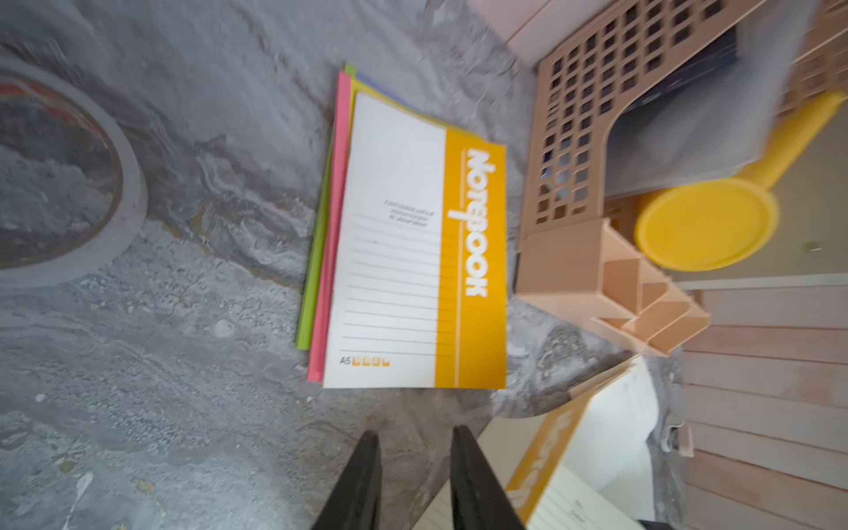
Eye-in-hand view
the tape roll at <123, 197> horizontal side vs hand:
Left.
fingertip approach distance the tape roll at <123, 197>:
8 cm.
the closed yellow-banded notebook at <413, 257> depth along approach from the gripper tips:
14 cm.
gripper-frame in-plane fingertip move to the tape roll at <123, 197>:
Left 14 cm; up 5 cm.
